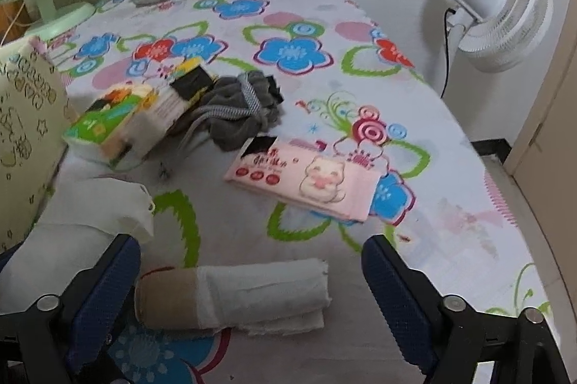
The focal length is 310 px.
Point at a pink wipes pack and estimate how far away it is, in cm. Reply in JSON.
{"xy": [299, 175], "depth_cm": 18.6}
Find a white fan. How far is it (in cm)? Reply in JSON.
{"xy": [502, 18], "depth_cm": 42.4}
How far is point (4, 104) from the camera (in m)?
0.161
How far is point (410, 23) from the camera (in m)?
0.681
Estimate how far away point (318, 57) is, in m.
0.304
